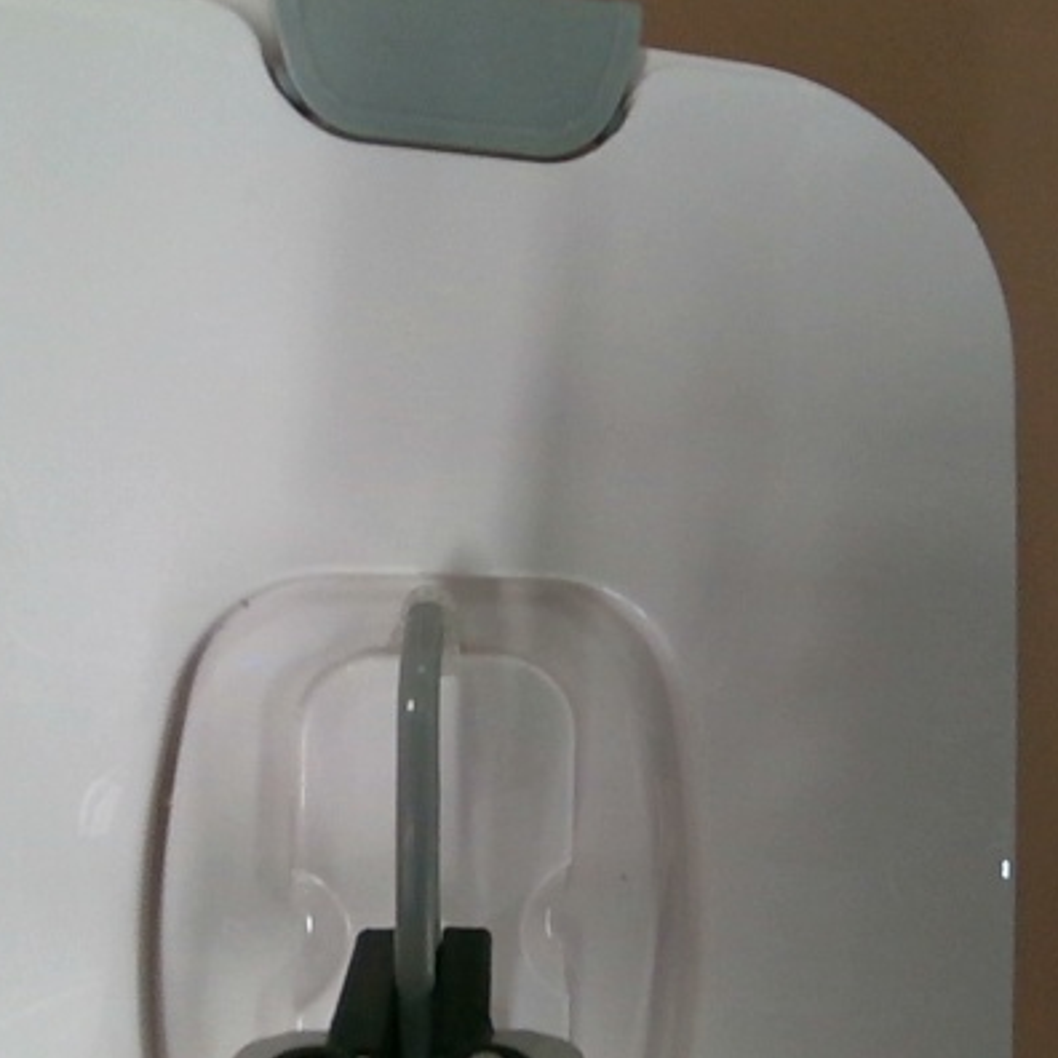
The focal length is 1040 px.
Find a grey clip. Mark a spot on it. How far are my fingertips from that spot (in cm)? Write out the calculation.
Where the fingertips would meet: pixel (418, 993), depth ≈ 16.4 cm
Grey clip: pixel (402, 57), depth ≈ 19.9 cm
Ahead = object depth − fingertip depth = 19.9 − 16.4 = 3.5 cm
Right of the fingertips ≈ -0.5 cm
Down from the fingertips ≈ -16.7 cm
Straight-line distance = √(ahead² + right² + down²) = √(3.5² + (-0.5)² + (-16.7)²) = 17.1 cm
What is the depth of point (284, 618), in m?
0.20
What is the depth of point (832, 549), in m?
0.22
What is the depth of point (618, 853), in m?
0.22
